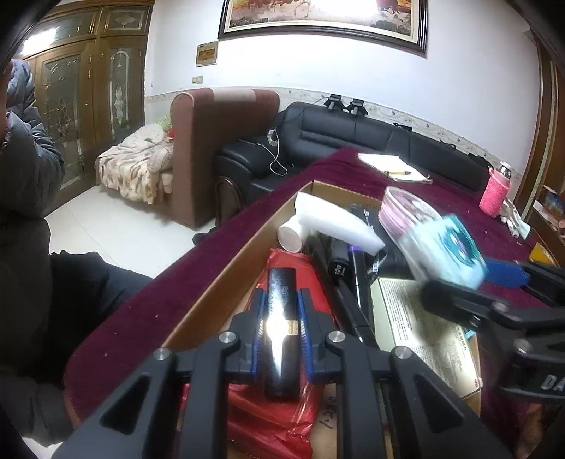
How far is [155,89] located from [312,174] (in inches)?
121.35

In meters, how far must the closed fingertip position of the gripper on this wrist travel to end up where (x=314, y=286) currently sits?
0.039

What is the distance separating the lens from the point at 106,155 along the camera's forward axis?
158.7cm

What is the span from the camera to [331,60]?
1.300m

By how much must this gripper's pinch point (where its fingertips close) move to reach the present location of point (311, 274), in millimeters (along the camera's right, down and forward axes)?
(24, -5, 43)

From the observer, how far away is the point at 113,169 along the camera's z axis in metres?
1.499

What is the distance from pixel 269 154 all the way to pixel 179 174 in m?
0.610

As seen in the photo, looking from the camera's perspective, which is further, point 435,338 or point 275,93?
point 275,93

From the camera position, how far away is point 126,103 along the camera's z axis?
75.82 inches

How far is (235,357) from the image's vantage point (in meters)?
0.071

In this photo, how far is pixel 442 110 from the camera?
1.135 m

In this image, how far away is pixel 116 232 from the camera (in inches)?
53.53

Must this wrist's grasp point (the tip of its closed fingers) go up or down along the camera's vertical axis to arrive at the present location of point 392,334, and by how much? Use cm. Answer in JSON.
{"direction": "down", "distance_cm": 2.3}

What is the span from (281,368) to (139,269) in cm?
137.5

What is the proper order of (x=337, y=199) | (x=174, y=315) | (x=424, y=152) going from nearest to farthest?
(x=174, y=315) < (x=337, y=199) < (x=424, y=152)

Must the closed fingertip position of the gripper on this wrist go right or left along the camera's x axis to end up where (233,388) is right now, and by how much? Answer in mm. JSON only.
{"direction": "left", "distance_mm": 26}

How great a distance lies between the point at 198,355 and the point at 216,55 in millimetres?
2554

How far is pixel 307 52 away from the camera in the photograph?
1.328 m

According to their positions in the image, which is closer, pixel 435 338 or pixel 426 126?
pixel 435 338

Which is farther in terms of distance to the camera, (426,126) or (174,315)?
(426,126)

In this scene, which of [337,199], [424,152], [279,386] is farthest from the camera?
[424,152]

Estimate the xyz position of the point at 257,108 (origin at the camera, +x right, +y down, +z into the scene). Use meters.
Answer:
(-0.184, -0.967, 1.411)

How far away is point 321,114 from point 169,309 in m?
1.634

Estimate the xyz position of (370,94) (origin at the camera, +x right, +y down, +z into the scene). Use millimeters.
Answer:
(695, -1135, 1346)

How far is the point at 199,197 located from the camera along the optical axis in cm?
135.4

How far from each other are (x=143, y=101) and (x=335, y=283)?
345.3cm

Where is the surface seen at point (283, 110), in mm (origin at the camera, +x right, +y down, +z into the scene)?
(9, -1030, 1545)
